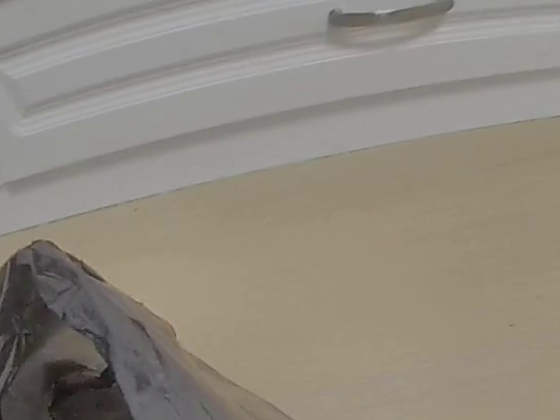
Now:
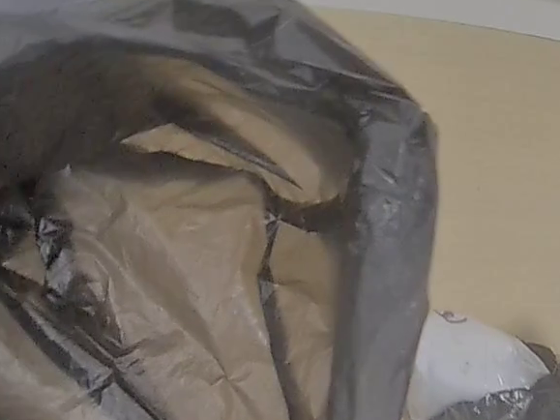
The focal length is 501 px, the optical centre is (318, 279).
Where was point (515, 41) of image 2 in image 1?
[545, 128]
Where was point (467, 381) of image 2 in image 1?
out of view
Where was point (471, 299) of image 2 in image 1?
out of view
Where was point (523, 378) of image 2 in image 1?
out of view
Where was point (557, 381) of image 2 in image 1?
out of view
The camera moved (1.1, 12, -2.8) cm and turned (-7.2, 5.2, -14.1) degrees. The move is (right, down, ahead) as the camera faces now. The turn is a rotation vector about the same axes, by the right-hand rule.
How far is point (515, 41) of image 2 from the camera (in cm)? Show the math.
Same point in image 1: (545, 128)
Lens distortion: too large to triangulate
Depth ~ 57.2 cm
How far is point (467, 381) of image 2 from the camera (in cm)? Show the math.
Same point in image 1: out of view, so can't triangulate
Depth ~ 29.5 cm
